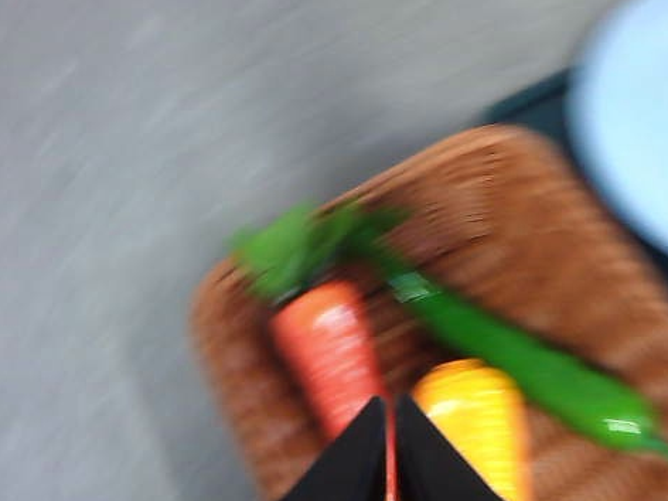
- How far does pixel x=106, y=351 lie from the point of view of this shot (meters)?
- 0.40 meters
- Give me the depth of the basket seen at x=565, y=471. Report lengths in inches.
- 12 inches
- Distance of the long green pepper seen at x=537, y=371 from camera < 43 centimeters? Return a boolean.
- True
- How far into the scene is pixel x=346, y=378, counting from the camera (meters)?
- 0.30 meters
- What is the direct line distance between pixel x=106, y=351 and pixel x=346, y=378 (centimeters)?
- 17 centimeters
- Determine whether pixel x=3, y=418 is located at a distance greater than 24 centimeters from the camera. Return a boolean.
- True
